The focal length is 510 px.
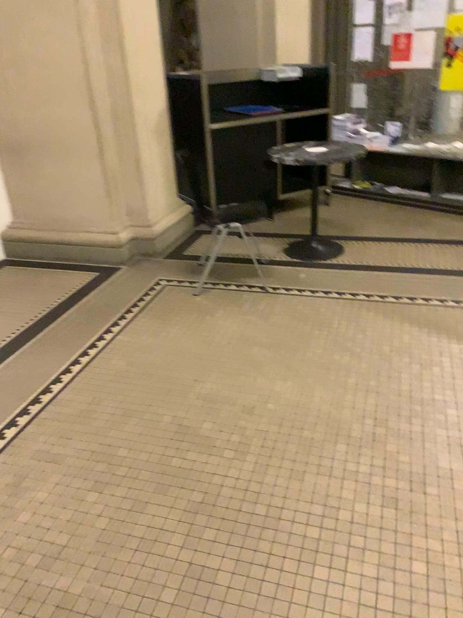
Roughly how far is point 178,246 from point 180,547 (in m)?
2.78

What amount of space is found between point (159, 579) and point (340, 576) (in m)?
0.52

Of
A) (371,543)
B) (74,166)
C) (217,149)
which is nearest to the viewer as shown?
(371,543)

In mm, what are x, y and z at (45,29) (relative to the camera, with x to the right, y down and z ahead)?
(-1177, -1740, 3260)

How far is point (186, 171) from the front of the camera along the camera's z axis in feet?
15.5

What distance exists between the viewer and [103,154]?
3561 mm

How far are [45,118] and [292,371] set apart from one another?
98.0 inches

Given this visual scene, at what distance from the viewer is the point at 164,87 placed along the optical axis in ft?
12.3

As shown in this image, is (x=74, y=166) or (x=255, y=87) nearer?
(x=74, y=166)

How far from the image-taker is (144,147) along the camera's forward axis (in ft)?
12.1

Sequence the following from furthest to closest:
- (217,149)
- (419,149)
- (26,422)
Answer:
(419,149)
(217,149)
(26,422)

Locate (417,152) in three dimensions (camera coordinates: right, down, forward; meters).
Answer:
(1.71, -1.37, 4.68)

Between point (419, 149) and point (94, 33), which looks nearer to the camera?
point (94, 33)

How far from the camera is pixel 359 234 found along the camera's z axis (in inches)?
161

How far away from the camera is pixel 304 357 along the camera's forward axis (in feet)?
8.25

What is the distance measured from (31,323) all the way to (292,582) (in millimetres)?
2160

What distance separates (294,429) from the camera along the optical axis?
2043 millimetres

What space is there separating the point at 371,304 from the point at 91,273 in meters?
1.96

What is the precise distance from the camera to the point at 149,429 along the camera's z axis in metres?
2.08

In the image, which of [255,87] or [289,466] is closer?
[289,466]

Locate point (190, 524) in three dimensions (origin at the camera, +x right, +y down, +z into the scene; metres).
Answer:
(-0.13, 0.71, 1.64)

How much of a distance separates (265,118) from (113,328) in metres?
2.36

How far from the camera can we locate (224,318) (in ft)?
9.61
